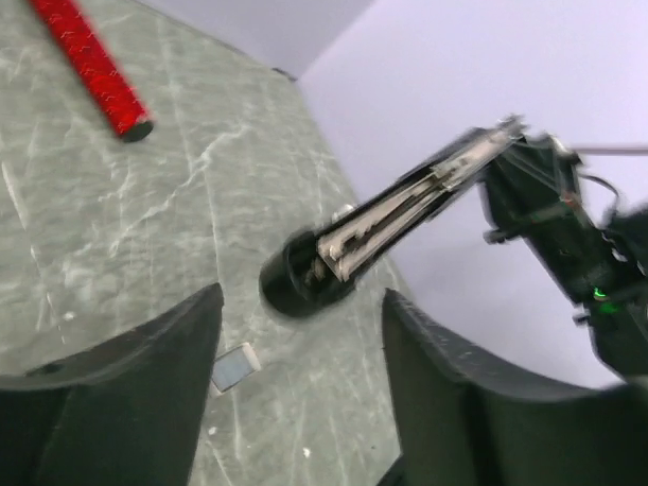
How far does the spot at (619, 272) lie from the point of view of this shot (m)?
0.370 m.
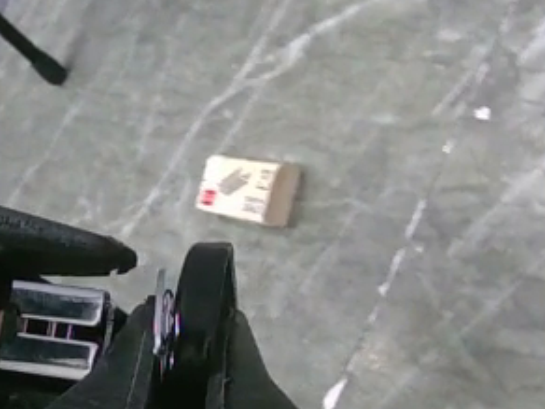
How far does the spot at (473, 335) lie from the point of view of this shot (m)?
0.292 m.
